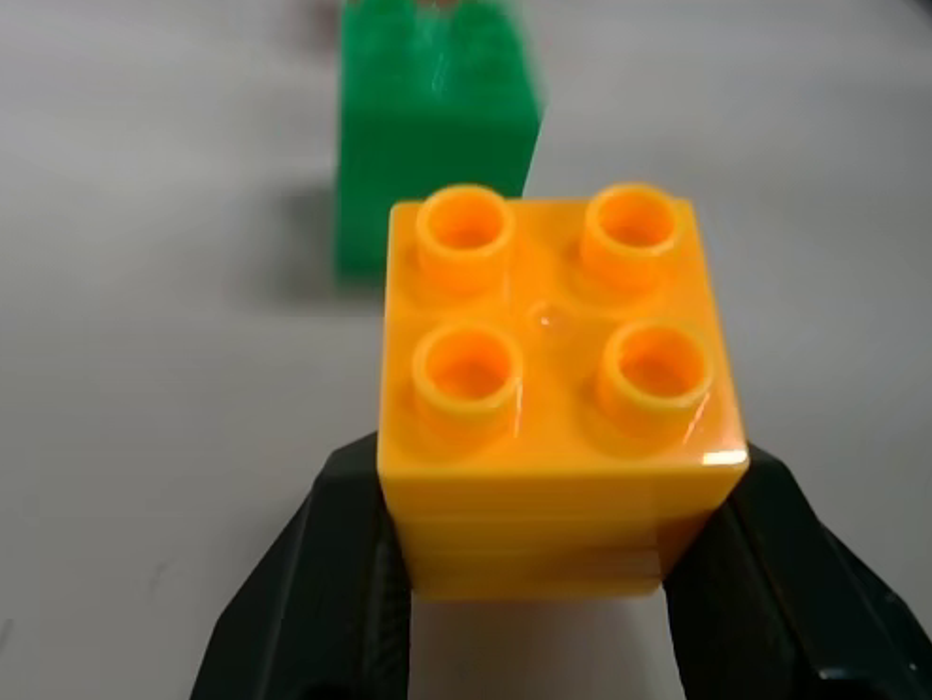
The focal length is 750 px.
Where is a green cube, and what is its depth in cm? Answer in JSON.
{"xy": [436, 123], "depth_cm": 11.8}
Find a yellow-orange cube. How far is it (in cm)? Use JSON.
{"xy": [548, 389], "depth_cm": 7.1}
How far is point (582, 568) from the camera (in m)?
0.083
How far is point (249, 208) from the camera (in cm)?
15.2
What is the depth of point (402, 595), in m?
0.080
